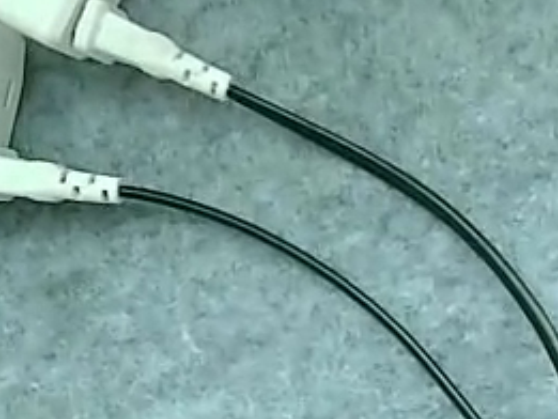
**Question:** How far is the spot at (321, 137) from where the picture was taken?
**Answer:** About 25.6 cm.

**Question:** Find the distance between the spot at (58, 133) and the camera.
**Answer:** About 28.2 cm.

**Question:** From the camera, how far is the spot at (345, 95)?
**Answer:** About 25.8 cm.

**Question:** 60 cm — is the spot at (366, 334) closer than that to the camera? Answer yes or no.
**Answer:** Yes.

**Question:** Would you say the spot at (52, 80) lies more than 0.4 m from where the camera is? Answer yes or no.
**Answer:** No.

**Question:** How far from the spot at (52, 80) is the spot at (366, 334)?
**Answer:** About 11.2 cm.

